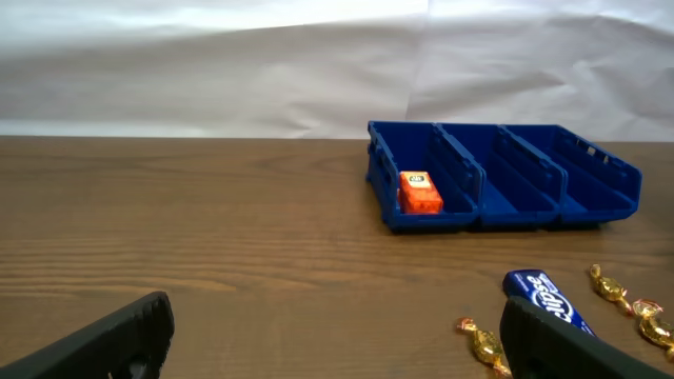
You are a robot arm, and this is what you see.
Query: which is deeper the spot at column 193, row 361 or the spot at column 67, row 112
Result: the spot at column 67, row 112
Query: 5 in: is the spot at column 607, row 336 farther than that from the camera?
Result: yes
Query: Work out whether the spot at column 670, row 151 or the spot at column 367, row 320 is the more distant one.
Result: the spot at column 670, row 151
